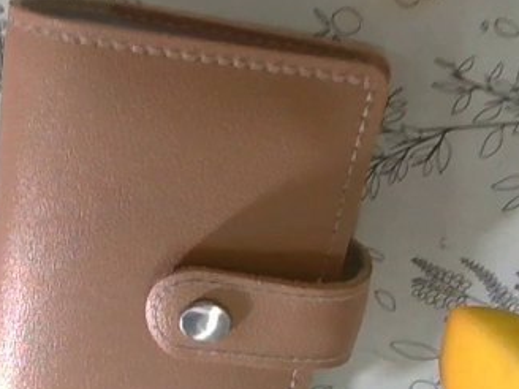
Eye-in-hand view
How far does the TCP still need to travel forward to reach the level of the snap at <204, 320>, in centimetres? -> 2.0cm
